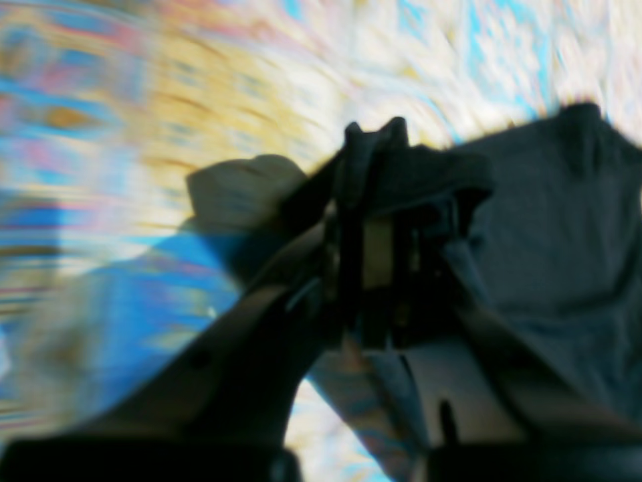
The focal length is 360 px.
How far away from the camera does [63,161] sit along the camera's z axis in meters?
0.15

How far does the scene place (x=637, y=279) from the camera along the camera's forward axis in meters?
0.26

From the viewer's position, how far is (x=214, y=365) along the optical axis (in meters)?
0.07

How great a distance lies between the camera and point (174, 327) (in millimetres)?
163

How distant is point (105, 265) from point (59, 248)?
1.6 centimetres

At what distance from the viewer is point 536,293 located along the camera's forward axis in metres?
0.23

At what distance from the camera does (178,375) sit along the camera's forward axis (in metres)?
0.07

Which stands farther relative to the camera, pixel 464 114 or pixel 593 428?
pixel 464 114

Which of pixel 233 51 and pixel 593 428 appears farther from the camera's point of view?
pixel 233 51

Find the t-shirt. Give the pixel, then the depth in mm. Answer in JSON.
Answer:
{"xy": [562, 220], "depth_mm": 239}

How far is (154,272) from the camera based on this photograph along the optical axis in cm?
16.2

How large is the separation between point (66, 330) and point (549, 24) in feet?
1.21

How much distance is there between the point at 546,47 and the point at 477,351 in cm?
30.7

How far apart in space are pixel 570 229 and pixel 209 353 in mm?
265

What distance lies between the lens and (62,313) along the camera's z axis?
150 millimetres

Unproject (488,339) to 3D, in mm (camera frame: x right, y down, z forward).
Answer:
(32, 19, 66)

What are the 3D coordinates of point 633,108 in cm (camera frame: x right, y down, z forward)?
(29.9, -12.7, 31.0)

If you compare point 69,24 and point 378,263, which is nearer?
point 378,263
